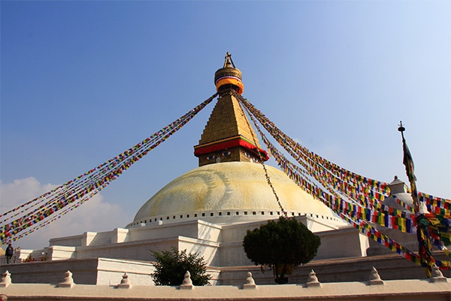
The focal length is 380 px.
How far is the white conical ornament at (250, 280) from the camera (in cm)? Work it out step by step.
Endpoints: (249, 271), (249, 288)
Physical span: about 36.1 cm
Span in pixels = 288 - 271 = 17 px
Depth = focal length * physical span / span in pixels = 380 * 36.1 / 17 = 806.9 cm
